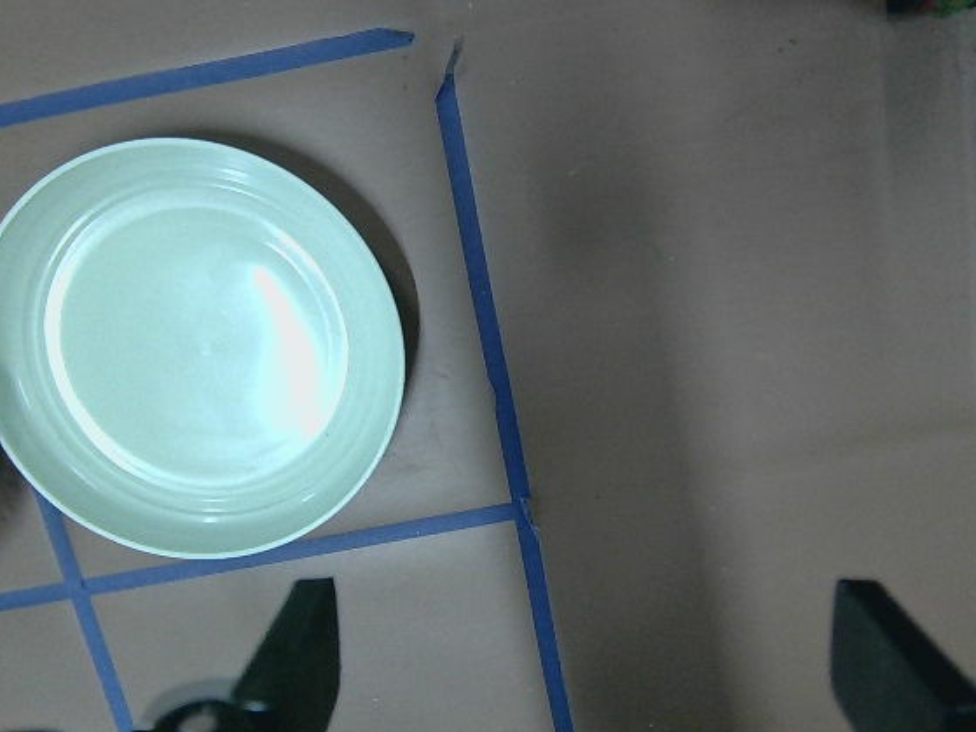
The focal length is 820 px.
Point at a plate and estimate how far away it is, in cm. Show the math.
Pixel: (187, 336)
Endpoints: (28, 191), (343, 506)
Size in pixels = sqrt((343 - 28)^2 + (506 - 191)^2) = 445 px
True size: about 20.0 cm
Distance from the camera = focal length * true size / size in pixels = 820 * 20.0 / 445 = 36.9 cm
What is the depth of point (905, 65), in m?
0.373
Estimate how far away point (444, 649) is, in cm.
44.7
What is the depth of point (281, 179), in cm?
36.6
